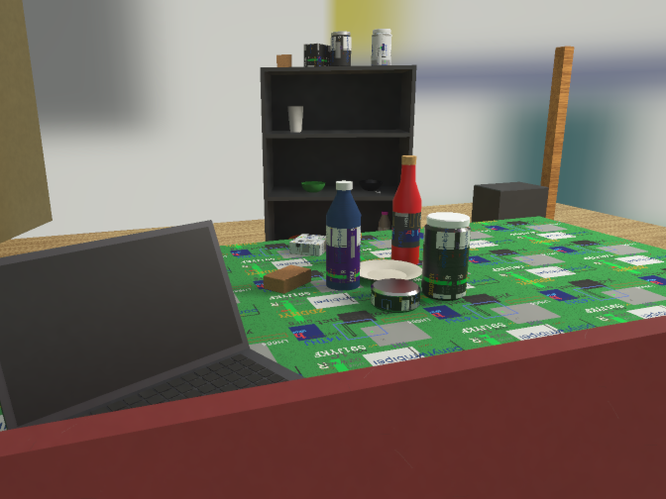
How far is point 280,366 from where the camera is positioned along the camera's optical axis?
2.248ft

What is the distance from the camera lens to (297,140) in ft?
8.242

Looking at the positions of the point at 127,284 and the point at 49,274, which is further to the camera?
the point at 127,284

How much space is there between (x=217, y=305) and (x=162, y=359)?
0.107 meters

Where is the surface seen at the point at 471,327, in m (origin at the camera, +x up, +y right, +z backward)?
(-0.121, 0.215, -0.847)

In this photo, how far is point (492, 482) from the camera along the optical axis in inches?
12.66

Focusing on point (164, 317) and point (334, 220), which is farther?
point (334, 220)

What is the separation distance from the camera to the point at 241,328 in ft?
2.415

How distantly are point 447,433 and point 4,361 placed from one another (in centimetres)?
47.1

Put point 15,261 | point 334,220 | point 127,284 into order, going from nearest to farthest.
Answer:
1. point 15,261
2. point 127,284
3. point 334,220

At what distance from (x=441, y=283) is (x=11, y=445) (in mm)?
794

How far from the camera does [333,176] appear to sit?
8.405 feet

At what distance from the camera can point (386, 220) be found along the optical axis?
2.436m

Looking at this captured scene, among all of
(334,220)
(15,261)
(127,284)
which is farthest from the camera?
(334,220)

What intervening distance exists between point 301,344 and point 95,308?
0.296 m

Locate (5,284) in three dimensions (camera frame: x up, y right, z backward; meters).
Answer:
(-0.038, -0.353, -0.553)

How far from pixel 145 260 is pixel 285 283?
35.4cm

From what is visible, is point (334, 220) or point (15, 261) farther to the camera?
point (334, 220)

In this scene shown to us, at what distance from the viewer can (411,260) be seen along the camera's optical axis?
1.155m

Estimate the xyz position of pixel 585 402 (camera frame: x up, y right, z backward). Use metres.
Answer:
(-0.093, 0.152, -0.333)

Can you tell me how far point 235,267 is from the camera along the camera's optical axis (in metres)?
1.135

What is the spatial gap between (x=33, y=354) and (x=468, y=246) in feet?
2.258

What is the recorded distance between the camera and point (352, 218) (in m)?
0.969
